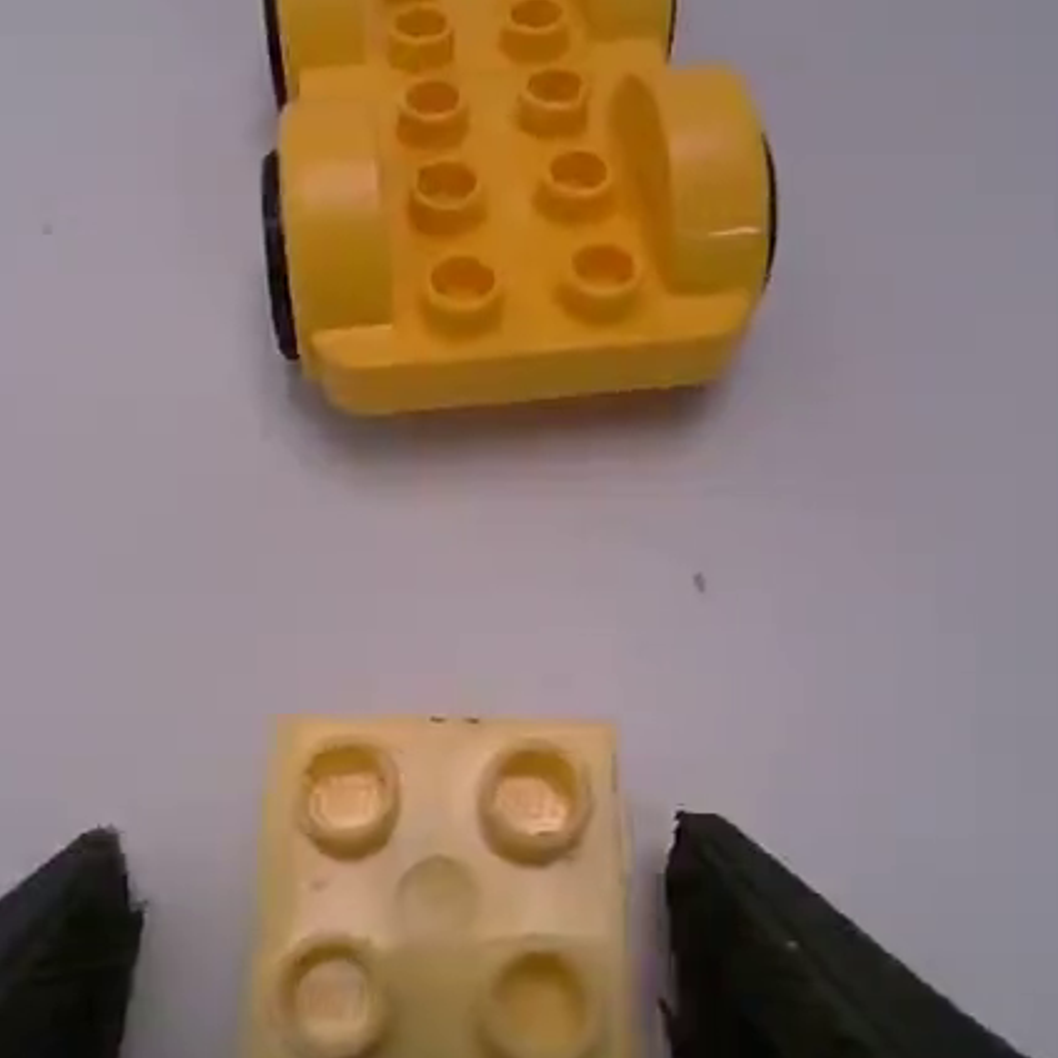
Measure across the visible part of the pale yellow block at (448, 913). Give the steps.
Real size: about 3.1 cm
Edge pixels: (260, 913), (627, 913)
Size in pixels = 627 - 260 = 367 px
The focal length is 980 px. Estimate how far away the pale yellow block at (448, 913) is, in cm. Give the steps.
Depth = focal length * real size / size in pixels = 980 * 3.1 / 367 = 8.3 cm
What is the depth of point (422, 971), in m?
0.080
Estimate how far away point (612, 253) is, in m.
0.114
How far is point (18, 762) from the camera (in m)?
0.110
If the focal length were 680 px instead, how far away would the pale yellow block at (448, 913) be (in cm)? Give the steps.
Depth = focal length * real size / size in pixels = 680 * 3.1 / 367 = 5.7 cm
